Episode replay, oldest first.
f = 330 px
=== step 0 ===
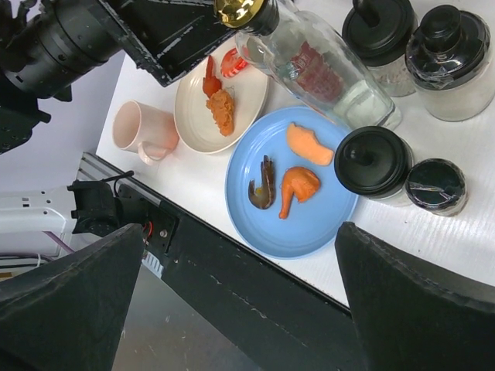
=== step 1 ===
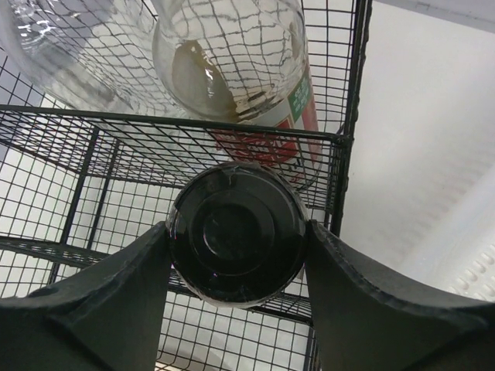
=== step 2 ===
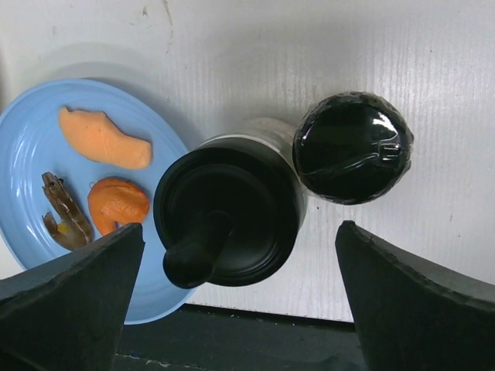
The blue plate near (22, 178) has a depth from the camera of 28.5 cm.
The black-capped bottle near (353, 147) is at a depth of 11.8 cm.
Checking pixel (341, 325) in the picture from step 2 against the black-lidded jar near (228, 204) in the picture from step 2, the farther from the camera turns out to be pixel (341, 325) in the picture from step 2.
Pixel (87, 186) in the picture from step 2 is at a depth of 27.6 cm.
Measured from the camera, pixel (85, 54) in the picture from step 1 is 14.1 cm away.
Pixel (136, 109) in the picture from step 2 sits 23.6 cm from the camera.
